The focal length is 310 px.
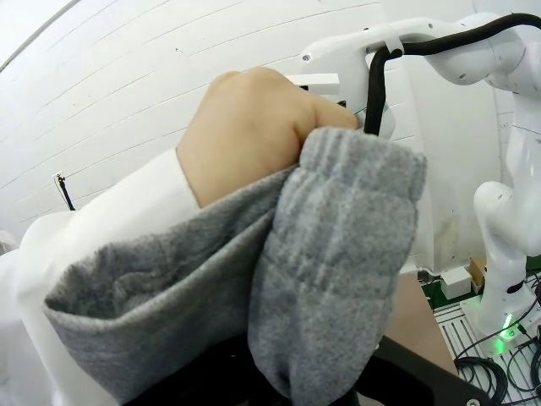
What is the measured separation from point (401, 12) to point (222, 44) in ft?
3.392

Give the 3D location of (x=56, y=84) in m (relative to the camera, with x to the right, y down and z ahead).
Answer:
(-1.528, -0.876, 1.686)

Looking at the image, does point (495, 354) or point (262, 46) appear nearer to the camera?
point (495, 354)

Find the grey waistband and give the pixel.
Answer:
(338, 245)

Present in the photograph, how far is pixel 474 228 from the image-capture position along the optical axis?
65.57 inches

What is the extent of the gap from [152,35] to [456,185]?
2041 mm

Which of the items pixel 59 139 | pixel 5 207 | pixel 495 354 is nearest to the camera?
pixel 495 354

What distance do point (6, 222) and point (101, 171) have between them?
58.76 inches

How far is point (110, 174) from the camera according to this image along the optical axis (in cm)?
186.2

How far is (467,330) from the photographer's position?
673 mm

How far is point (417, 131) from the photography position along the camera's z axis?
1.529 meters

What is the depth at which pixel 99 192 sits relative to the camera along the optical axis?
1.914 metres

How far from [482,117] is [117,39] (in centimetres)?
229.2

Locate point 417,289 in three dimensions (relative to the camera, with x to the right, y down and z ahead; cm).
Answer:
(39.6, 22.3, 73.3)

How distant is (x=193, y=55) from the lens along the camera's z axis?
1583 millimetres

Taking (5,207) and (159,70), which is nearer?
(159,70)

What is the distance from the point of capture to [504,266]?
54.6 centimetres

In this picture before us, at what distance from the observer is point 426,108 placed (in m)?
1.475
